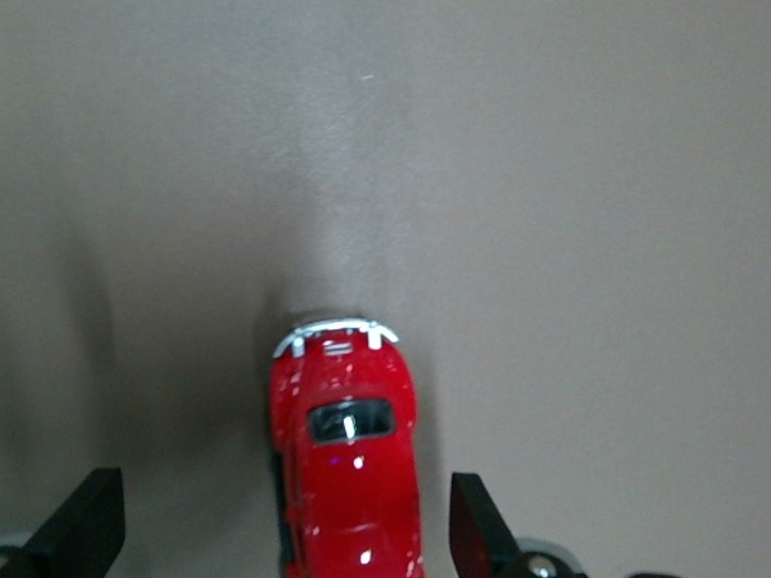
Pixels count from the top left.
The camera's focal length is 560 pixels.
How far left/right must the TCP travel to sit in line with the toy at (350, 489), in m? right: 0.017 m
